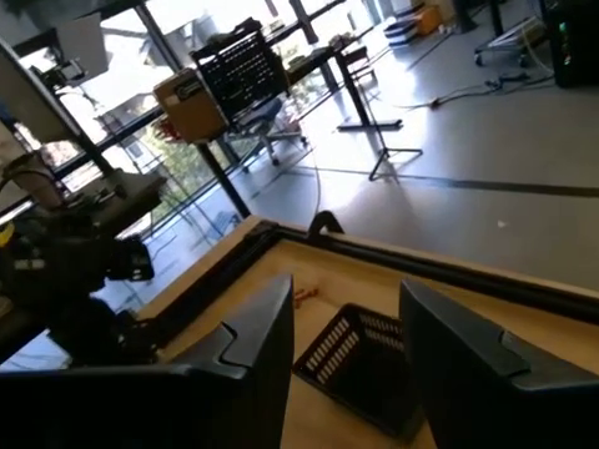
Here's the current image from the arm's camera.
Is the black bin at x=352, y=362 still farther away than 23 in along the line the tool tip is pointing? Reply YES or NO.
NO.
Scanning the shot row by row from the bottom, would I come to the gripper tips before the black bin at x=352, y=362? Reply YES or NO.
NO.
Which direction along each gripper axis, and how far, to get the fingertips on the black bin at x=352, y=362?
1.1 in to the right, 10.9 in down and 12.2 in forward.
